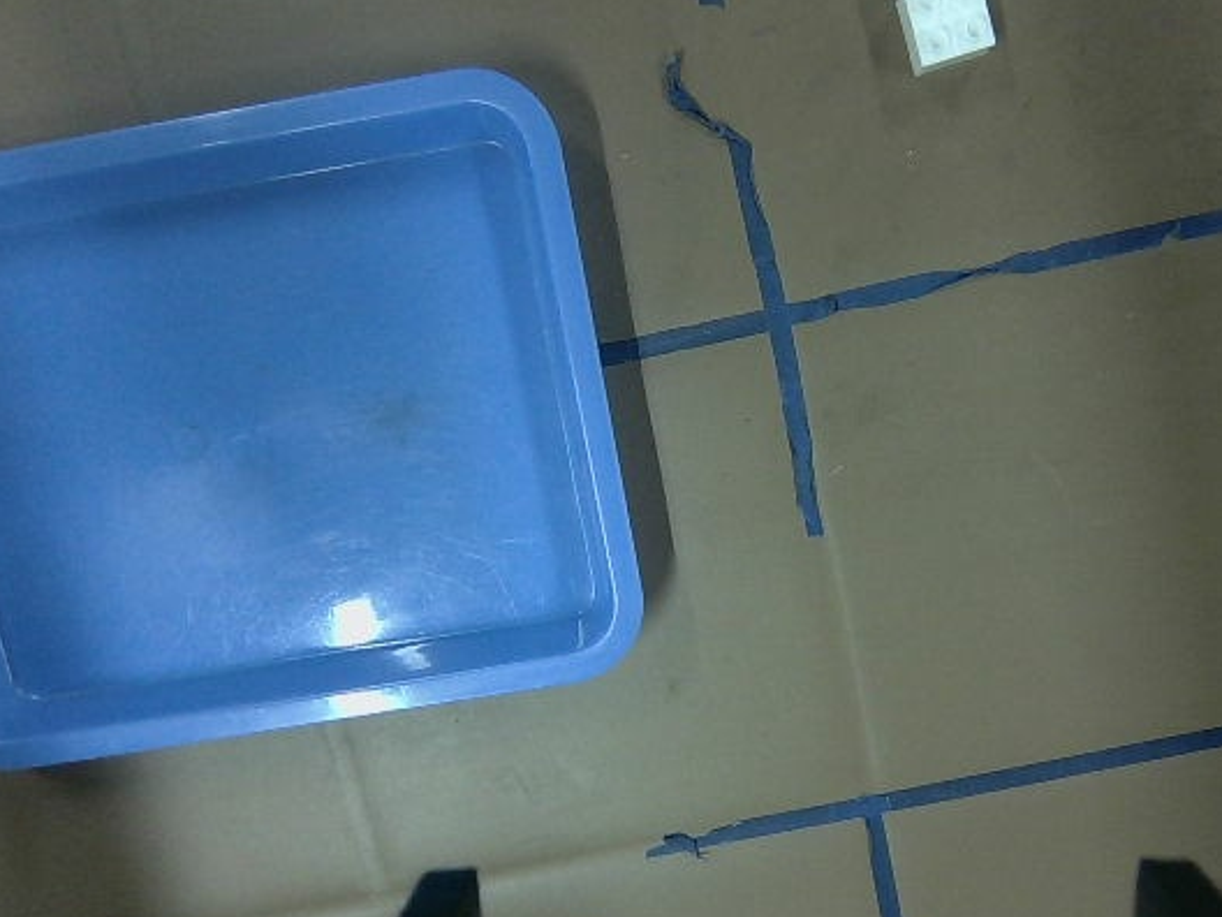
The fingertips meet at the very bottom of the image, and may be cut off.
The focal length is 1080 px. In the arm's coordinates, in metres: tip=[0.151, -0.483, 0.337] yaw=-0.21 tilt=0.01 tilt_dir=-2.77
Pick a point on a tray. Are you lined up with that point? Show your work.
Tray: pixel (276, 408)
Spot straight below the gripper: (756, 539)
Offset right in the picture ≈ -0.218 m
Offset up in the picture ≈ 0.066 m
Picture right, in the arm's axes = (cos(yaw), sin(yaw)) = (cos(-0.21), sin(-0.21)) = (0.978, -0.208)
Picture up, in the arm's axes = (-sin(yaw), cos(yaw)) = (0.208, 0.978)
Move = offset right · picture right + offset up · picture up = -0.218 · (0.978, -0.208) + 0.066 · (0.208, 0.978) = (-0.199, 0.110) m
Goal = tip + move = (0.151, -0.483) + (-0.199, 0.110) = (-0.048, -0.373) m
Distance to move = √((-0.199)² + 0.110²) = 0.227 m
Lined up (within 0.02 m)? 0.227 ≥ 0.02, so no
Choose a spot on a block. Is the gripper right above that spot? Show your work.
Block: pixel (945, 19)
Spot straight below the gripper: (756, 539)
Offset right in the picture ≈ 0.081 m
Offset up in the picture ≈ 0.218 m
Picture right, in the arm's axes = (cos(yaw), sin(yaw)) = (cos(-0.21), sin(-0.21)) = (0.978, -0.208)
Picture up, in the arm's axes = (-sin(yaw), cos(yaw)) = (0.208, 0.978)
Move = offset right · picture right + offset up · picture up = 0.081 · (0.978, -0.208) + 0.218 · (0.208, 0.978) = (0.125, 0.196) m
Goal = tip + move = (0.151, -0.483) + (0.125, 0.196) = (0.276, -0.287) m
Distance to move = √(0.125² + 0.196²) = 0.232 m
Lined up (within 0.02 m)? 0.232 ≥ 0.02, so no
